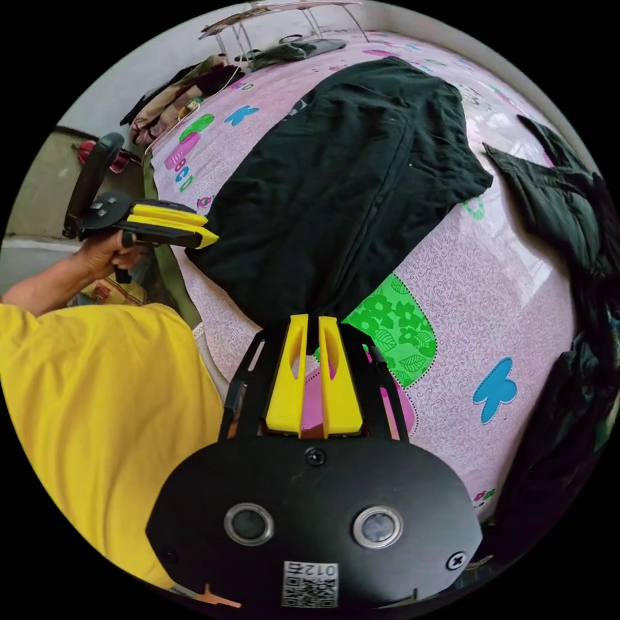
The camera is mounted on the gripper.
Prompt: How far off is the point at 261,259 from whoever took this picture, in inches? Round it. Just the number.
Response: 8

Prompt: Camera-to-point at 256,200 range, in inches? Round it. Just the number.
Response: 7

Prompt: What's the distance to the point at 283,213 from the camera position, in inches? Round it. Just the number.
Response: 7

Prompt: Tell me how far into the scene the point at 193,363 sits, measured from the camera. [inches] Round it. Just the number.
Response: 8

Prompt: How far is the point at 258,182 from where the picture was taken, in inches? Round it. Just the number.
Response: 7

Prompt: Checking: how far is the point at 418,412 from my camera right now, in inches? Round it. Just the number.
Response: 6

Prompt: Guess how far the point at 385,263 is from the lens. [inches] Round it. Just the number.
Response: 6

Prompt: how far apart the point at 283,213 and the point at 193,363
[inches] Round it. Just the number.
Response: 9

